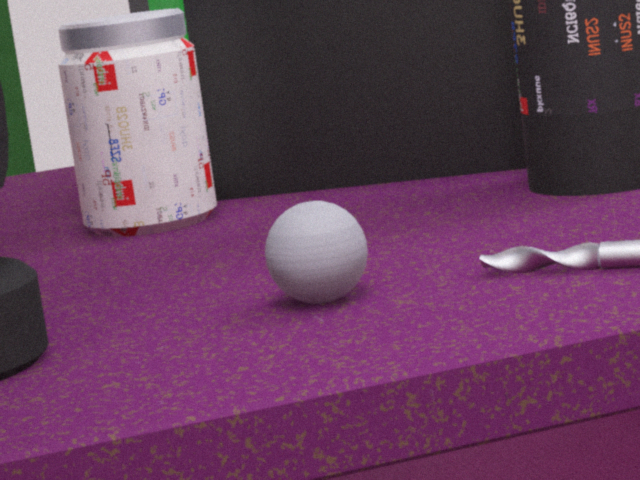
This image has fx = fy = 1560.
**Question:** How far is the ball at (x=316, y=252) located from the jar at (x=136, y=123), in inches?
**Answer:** 9.3 inches

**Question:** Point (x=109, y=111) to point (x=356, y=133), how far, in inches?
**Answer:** 5.9 inches

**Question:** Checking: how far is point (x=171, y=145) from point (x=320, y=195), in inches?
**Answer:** 4.0 inches

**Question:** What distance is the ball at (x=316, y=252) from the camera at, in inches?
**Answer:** 23.1 inches

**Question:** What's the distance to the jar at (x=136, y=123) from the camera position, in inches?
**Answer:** 31.3 inches

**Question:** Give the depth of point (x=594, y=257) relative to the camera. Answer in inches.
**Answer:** 23.6 inches

